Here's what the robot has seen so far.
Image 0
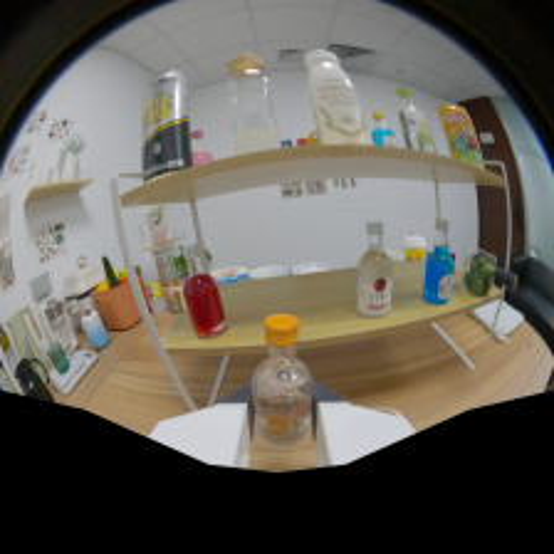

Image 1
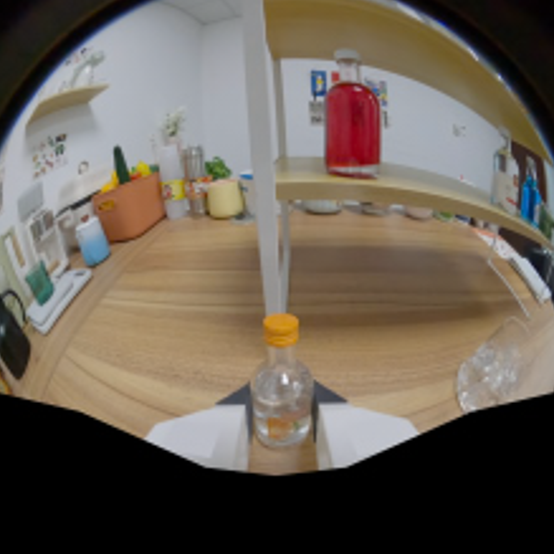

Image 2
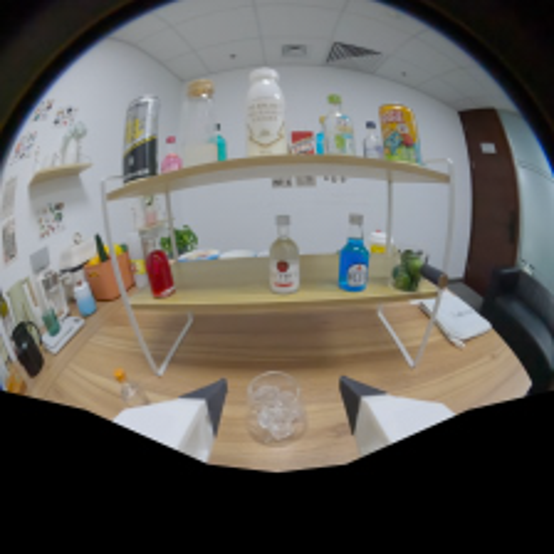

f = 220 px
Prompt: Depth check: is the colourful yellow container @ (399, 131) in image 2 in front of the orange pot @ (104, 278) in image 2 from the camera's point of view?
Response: Yes.

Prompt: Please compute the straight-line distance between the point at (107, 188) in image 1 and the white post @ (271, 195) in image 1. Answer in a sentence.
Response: The distance from the point at (107, 188) in image 1 to the white post @ (271, 195) in image 1 is 56.9 centimeters.

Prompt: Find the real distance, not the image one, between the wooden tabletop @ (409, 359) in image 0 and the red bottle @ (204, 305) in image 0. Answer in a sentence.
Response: Taking depth into account, the wooden tabletop @ (409, 359) in image 0 and the red bottle @ (204, 305) in image 0 are 36.3 centimeters apart.

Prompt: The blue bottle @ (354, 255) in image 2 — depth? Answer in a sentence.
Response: The picture puts the blue bottle @ (354, 255) in image 2 at a depth of 25.7 centimeters.

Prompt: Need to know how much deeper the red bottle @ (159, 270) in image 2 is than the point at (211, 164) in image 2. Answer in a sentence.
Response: How much farther the red bottle @ (159, 270) in image 2 is than the point at (211, 164) in image 2 from the camera: 7.2 centimeters.

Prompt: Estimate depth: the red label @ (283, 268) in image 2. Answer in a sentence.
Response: Seen from the camera, the red label @ (283, 268) in image 2 lies at a depth of 26.3 centimeters.

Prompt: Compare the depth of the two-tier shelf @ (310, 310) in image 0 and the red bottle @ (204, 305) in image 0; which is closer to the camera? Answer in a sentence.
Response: Of the two-tier shelf @ (310, 310) in image 0 and the red bottle @ (204, 305) in image 0, the camera is closer to the red bottle.

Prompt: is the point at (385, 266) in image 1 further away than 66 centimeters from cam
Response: No.

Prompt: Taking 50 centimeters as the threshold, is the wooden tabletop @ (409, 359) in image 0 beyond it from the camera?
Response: No.

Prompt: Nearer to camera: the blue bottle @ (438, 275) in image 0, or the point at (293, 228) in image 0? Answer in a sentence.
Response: Comparing how far the blue bottle @ (438, 275) in image 0 and the point at (293, 228) in image 0 are from the camera, the nearer is the blue bottle @ (438, 275) in image 0.

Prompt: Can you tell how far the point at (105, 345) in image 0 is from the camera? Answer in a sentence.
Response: The camera is separated from the point at (105, 345) in image 0 by 47.7 centimeters.

